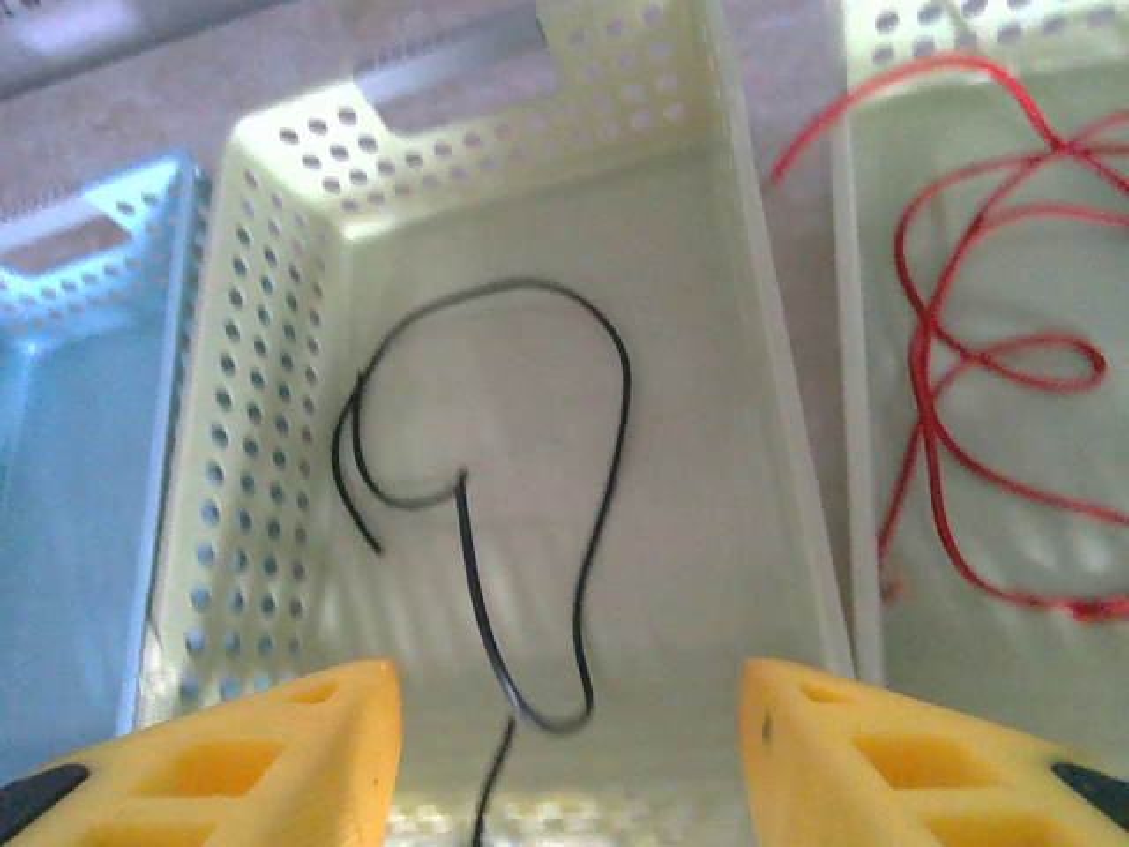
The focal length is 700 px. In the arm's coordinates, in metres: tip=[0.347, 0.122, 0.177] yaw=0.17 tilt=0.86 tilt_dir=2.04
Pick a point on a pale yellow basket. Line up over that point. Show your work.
Pale yellow basket: at (265, 442)
Spot straight below the gripper: (721, 692)
Error right in the image ≈ -0.168 m
Error up in the image ≈ 0.097 m
Image right, in the arm's axes = (cos(yaw), sin(yaw)) = (cos(0.17), sin(0.17)) = (0.986, 0.169)
Image up, in the arm's axes = (-sin(yaw), cos(yaw)) = (-0.169, 0.986)
Move = error right × image right + error up × image up = -0.168 × (0.986, 0.169) + 0.097 × (-0.169, 0.986) = (-0.182, 0.067) m
Target = tip + move = (0.347, 0.122) + (-0.182, 0.067) = (0.165, 0.189) m
Length of the move = √((-0.182)² + 0.067²) = 0.194 m
Lined up already (within 0.02 m)? 0.194 ≥ 0.02, so no
